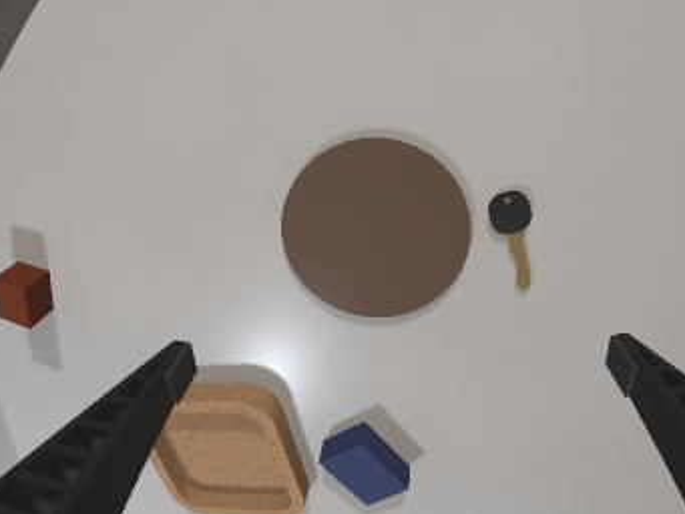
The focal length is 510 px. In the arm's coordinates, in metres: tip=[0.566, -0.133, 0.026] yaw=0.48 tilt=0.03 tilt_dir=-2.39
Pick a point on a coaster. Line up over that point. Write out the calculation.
Coaster: at (376, 227)
Where the gripper would land: (405, 218)
Error right in the picture ~ -0.013 m
Error up in the picture ~ -0.004 m
Picture right, in the arm's axes = (cos(yaw), sin(yaw)) = (cos(0.48), sin(0.48)) = (0.887, 0.462)
Picture up, in the arm's axes = (-sin(yaw), cos(yaw)) = (-0.462, 0.887)
Move = error right * picture right + error up * picture up = -0.013 * (0.887, 0.462) + (-0.004) * (-0.462, 0.887) = (-0.010, -0.010) m
Target = tip + move = (0.566, -0.133) + (-0.010, -0.010) = (0.556, -0.143) m
Distance to move = sqrt((-0.010)**2 + (-0.010)**2) = 0.014 m
Lined up before moving (within 0.02 m)? 0.014 < 0.02, so yes
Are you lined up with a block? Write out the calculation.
Block: at (364, 464)
Where the gripper would land: (405, 218)
Error right in the picture ~ -0.024 m
Error up in the picture ~ -0.137 m
Picture right, in the arm's axes = (cos(yaw), sin(yaw)) = (cos(0.48), sin(0.48)) = (0.887, 0.462)
Picture up, in the arm's axes = (-sin(yaw), cos(yaw)) = (-0.462, 0.887)
Move = error right * picture right + error up * picture up = -0.024 * (0.887, 0.462) + (-0.137) * (-0.462, 0.887) = (0.042, -0.133) m
Target = tip + move = (0.566, -0.133) + (0.042, -0.133) = (0.608, -0.266) m
Distance to move = sqrt(0.042**2 + (-0.133)**2) = 0.139 m
Lined up (within 0.02 m)? 0.139 >= 0.02, so no
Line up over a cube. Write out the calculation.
Cube: at (23, 294)
Where the gripper would land: (405, 218)
Error right in the picture ~ -0.205 m
Error up in the picture ~ -0.034 m
Picture right, in the arm's axes = (cos(yaw), sin(yaw)) = (cos(0.48), sin(0.48)) = (0.887, 0.462)
Picture up, in the arm's axes = (-sin(yaw), cos(yaw)) = (-0.462, 0.887)
Move = error right * picture right + error up * picture up = -0.205 * (0.887, 0.462) + (-0.034) * (-0.462, 0.887) = (-0.166, -0.125) m
Target = tip + move = (0.566, -0.133) + (-0.166, -0.125) = (0.400, -0.258) m
Distance to move = sqrt((-0.166)**2 + (-0.125)**2) = 0.208 m
Lined up before moving (within 0.02 m)? 0.208 >= 0.02, so no
